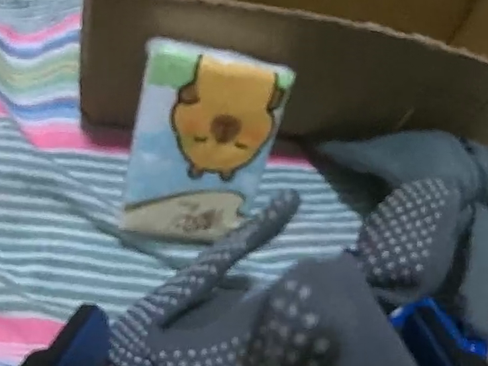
The estimated width of the yellow cartoon animal is 3.2 centimetres.
From where the picture was taken, the grey dotted glove is about 8.1 centimetres away.
The open cardboard box sits 15.0 centimetres from the camera.
Measured from the camera, the yellow cartoon animal is 12.3 centimetres away.
